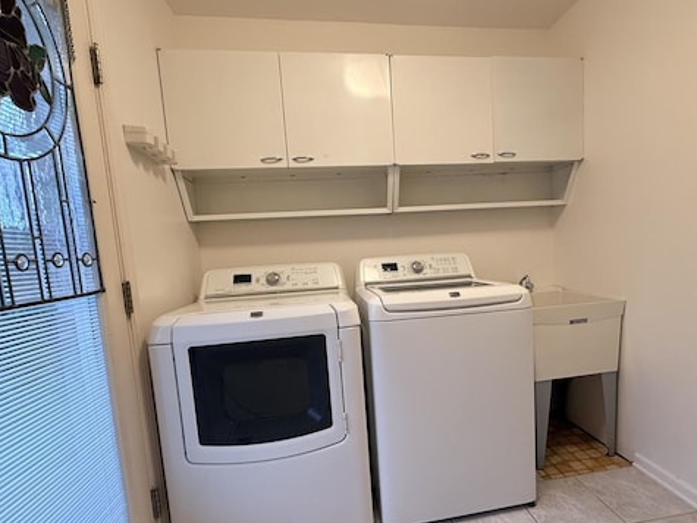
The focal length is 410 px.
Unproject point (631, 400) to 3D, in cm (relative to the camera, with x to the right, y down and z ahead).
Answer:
(142, 70, 187)

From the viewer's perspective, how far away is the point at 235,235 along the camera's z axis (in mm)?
2423

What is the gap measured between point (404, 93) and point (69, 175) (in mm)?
1475

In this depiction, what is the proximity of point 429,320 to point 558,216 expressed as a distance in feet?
4.74

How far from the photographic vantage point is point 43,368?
113 centimetres

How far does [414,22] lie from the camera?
2.40m

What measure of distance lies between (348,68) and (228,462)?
182 centimetres

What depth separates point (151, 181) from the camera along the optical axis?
1786 mm

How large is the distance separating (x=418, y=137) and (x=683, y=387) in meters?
1.67

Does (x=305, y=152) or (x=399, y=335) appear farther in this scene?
(x=305, y=152)

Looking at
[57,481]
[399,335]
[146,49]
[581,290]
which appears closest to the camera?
[57,481]

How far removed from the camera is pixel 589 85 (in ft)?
6.96

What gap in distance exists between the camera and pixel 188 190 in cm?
227

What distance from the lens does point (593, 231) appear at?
2.11m

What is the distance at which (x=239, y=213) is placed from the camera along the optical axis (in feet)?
7.73

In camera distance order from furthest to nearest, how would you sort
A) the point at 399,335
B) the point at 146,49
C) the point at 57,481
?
1. the point at 146,49
2. the point at 399,335
3. the point at 57,481

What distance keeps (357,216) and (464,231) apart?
67 cm

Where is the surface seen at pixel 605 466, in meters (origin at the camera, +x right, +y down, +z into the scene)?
(1.30, 1.04, 1.88)

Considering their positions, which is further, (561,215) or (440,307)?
(561,215)

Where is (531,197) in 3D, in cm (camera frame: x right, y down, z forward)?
(118, -40, 255)

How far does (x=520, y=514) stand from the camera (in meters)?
1.62

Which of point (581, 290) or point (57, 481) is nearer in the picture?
point (57, 481)

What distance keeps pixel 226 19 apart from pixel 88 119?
4.26ft
